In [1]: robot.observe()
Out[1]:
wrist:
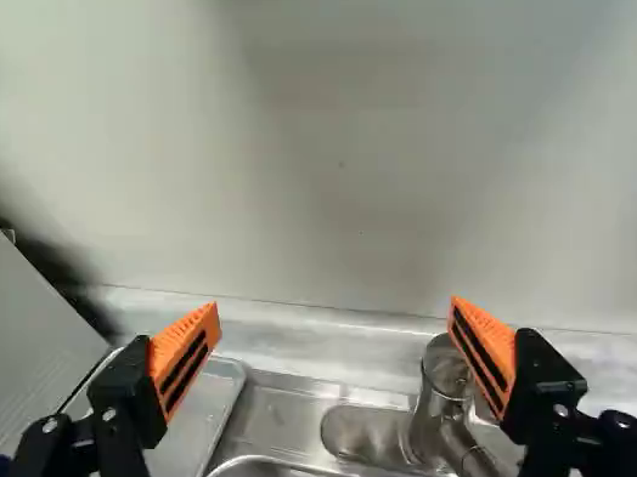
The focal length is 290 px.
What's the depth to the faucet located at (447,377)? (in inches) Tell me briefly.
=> Around 8.7 inches.
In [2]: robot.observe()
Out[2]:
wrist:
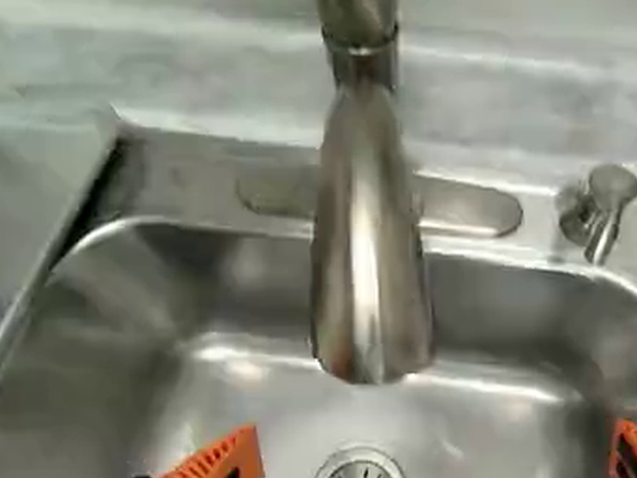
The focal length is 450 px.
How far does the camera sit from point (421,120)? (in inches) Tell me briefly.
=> Somewhere near 17.5 inches.
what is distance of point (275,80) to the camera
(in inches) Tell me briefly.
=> 18.2 inches or so.
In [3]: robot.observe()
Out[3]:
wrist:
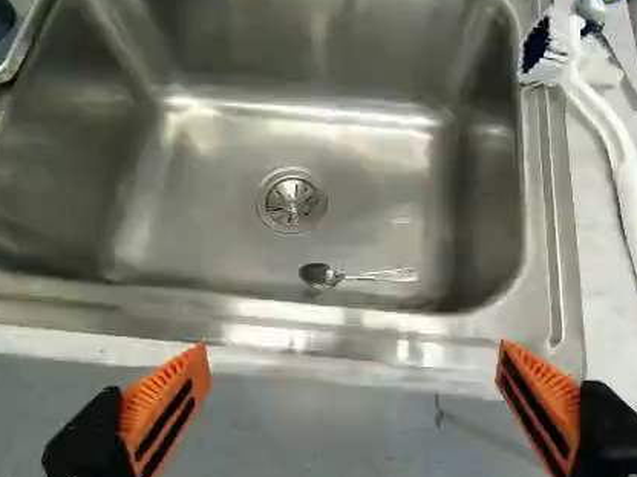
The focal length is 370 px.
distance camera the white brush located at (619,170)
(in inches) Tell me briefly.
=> About 13.4 inches.
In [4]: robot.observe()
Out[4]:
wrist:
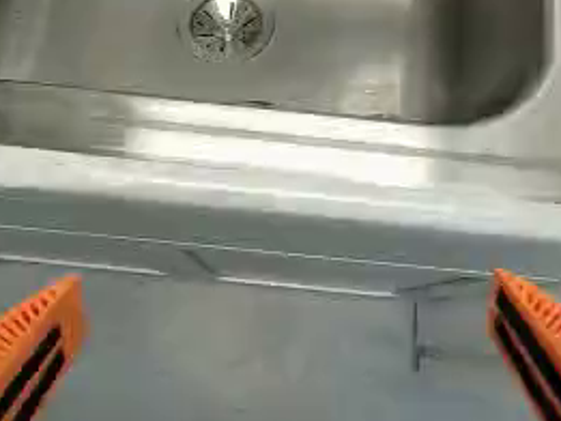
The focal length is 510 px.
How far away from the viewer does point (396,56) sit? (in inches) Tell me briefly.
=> About 21.4 inches from the camera.
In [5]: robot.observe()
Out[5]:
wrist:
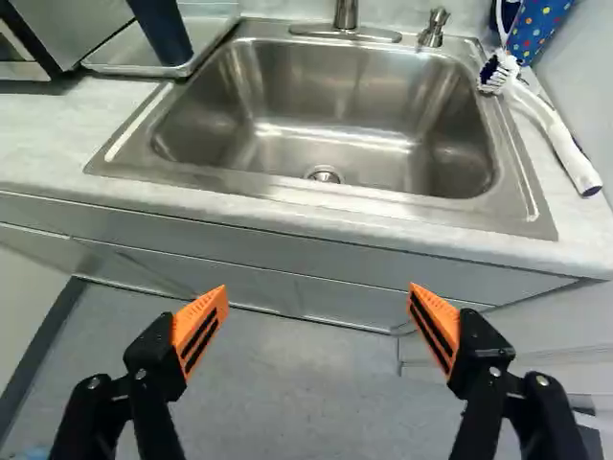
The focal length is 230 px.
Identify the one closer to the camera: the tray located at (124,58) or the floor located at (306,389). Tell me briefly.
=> The tray, I think.
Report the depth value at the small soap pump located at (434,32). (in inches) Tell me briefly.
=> About 18.4 inches from the camera.
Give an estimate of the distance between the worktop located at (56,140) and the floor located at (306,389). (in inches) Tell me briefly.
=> It comes to 38.7 inches.
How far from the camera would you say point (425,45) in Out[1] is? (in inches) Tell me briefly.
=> The camera is 7.6 inches from point (425,45) in Out[1].
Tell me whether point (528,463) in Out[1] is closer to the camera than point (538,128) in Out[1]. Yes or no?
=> yes
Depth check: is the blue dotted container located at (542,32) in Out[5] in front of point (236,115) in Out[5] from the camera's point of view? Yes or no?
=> yes
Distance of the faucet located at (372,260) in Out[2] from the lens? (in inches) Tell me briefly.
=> About 6.7 inches from the camera.
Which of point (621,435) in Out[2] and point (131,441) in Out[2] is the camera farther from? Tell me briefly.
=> Looks like point (131,441) in Out[2].
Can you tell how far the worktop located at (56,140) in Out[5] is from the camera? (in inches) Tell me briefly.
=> Maybe 13.9 inches.
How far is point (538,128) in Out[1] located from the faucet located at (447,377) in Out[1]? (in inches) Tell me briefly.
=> Best guess: 7.9 inches.
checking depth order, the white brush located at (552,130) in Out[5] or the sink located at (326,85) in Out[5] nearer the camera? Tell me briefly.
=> Looks like the white brush.
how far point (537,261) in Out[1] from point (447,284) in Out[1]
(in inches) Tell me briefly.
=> They're about 3.5 inches apart.
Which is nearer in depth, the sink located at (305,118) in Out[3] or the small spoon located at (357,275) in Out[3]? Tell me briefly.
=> The small spoon, by the look of it.
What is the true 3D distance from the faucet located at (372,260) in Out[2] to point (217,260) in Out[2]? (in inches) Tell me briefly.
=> approx 13.2 inches
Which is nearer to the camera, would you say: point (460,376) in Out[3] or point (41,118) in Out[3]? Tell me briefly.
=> Point (460,376) in Out[3], it seems.
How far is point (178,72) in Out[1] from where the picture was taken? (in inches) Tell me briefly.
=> Close to 9.6 inches.
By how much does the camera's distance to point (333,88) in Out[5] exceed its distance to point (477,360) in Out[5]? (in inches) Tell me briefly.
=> It's 17.7 inches deeper.
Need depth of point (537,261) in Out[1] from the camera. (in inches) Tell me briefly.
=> 10.8 inches.
